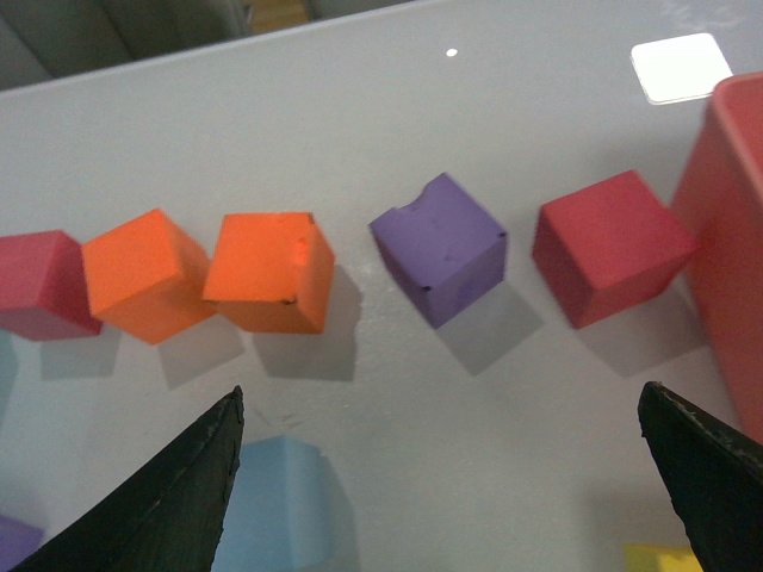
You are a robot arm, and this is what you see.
the blue block at (277, 524) left/right of gripper = left
required lateral move for the purple cube at (19, 539) = left
required vertical TCP shift to the purple cube at (19, 539), wrist frame = down 219 millimeters
